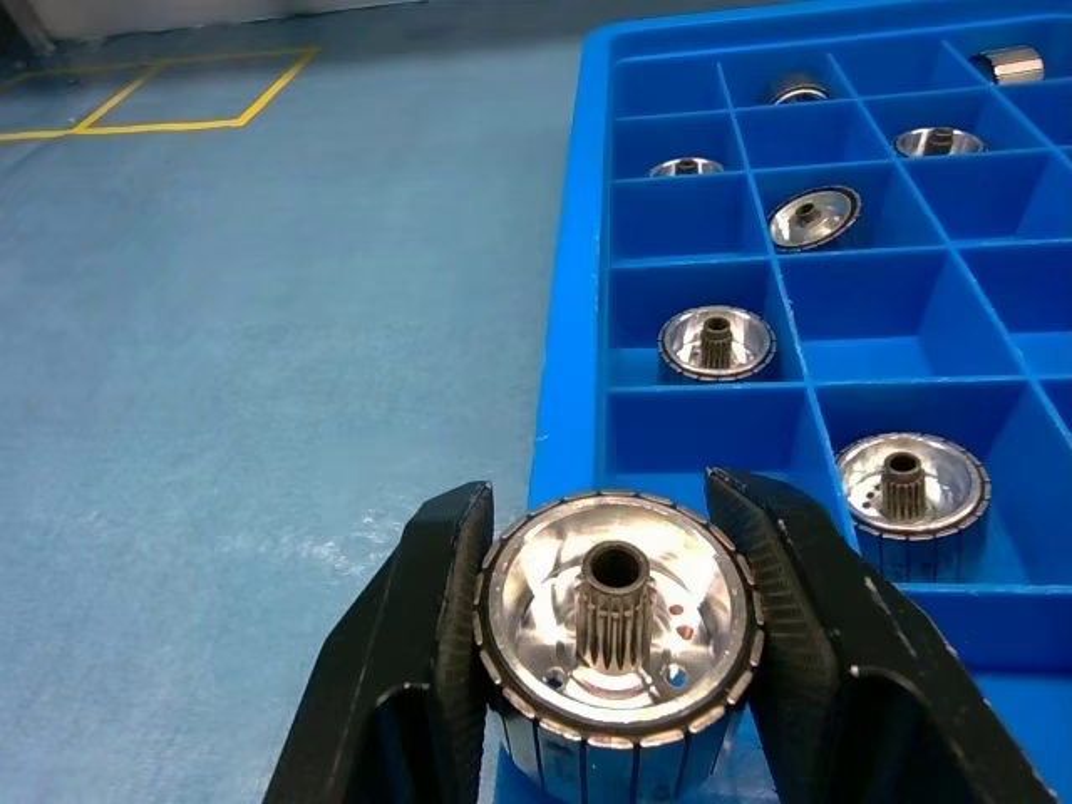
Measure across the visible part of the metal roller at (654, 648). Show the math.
True size ≈ 3.3 cm
Opposite edges: (478, 648), (761, 648)
Apparent size = 761 − 478 = 283 px
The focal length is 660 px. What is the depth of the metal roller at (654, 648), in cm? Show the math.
Depth = focal length × true size ÷ apparent size = 660 × 3.3 ÷ 283 = 7.7 cm
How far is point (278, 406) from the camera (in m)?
0.252
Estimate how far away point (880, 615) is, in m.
0.066
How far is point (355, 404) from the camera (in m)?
0.246
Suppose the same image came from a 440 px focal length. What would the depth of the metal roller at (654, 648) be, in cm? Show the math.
Depth = focal length × true size ÷ apparent size = 440 × 3.3 ÷ 283 = 5.1 cm
